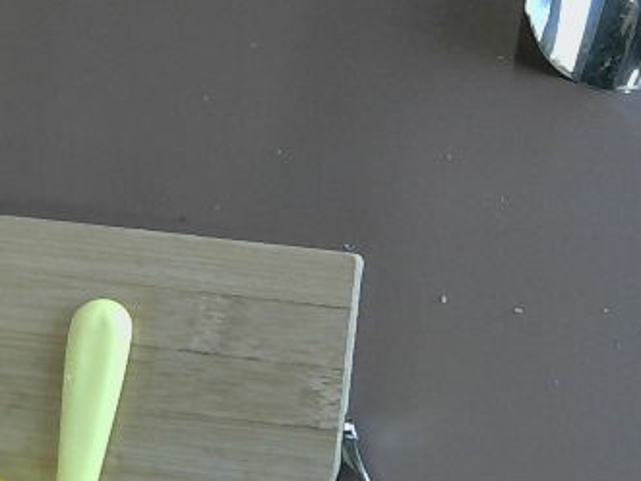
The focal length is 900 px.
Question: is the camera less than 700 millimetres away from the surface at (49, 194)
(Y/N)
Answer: Y

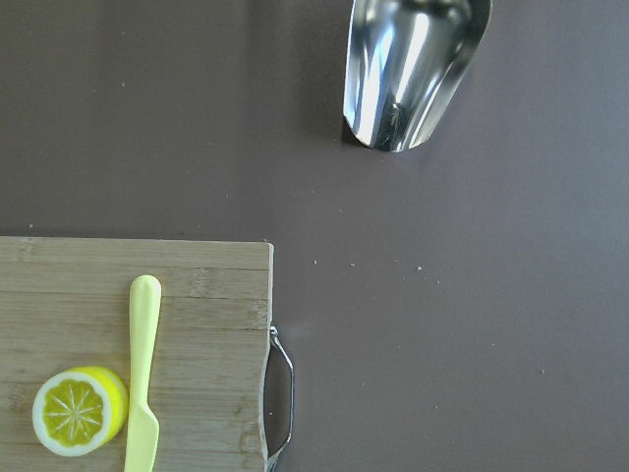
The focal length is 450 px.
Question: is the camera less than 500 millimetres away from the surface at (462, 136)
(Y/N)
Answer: Y

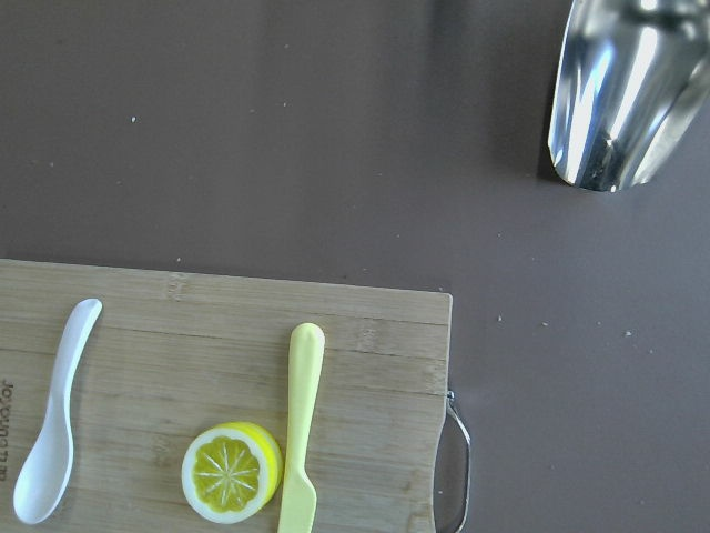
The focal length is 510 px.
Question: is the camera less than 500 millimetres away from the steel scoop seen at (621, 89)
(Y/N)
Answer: Y

